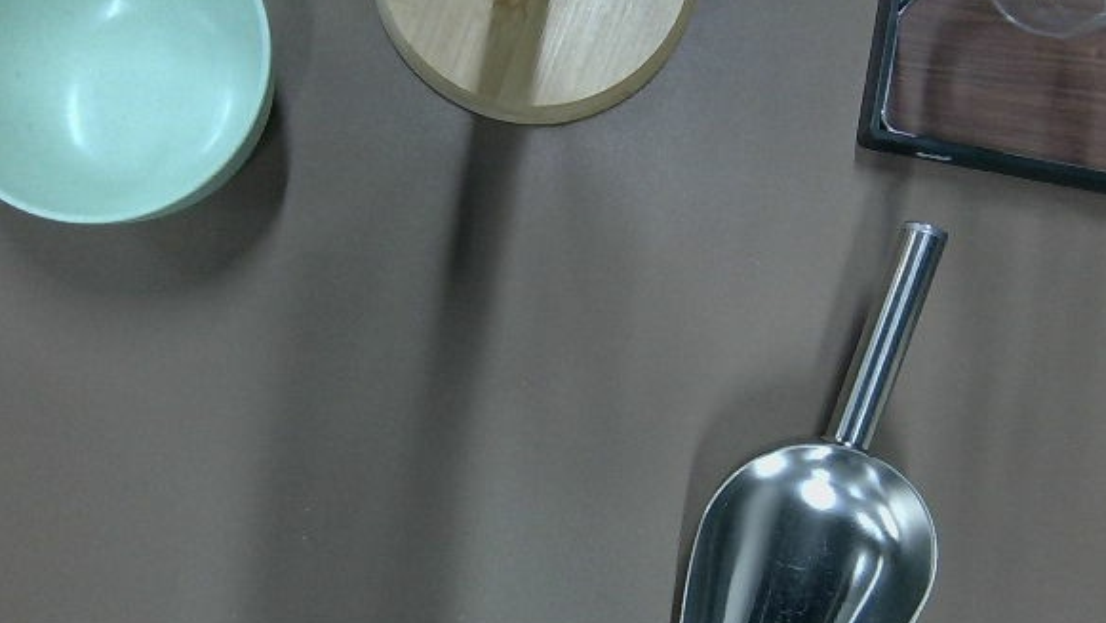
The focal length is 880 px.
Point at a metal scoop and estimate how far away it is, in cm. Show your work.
Pixel: (811, 570)
Endpoints: (767, 454), (935, 558)
Size in the image = sqrt((935 - 767)^2 + (558 - 454)^2) = 198 px
True size ≈ 8.0 cm
Depth = focal length * true size / size in the image = 880 * 8.0 / 198 = 35.6 cm
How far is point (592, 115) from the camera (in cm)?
40.4
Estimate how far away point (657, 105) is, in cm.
40.5
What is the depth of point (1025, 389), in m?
0.402
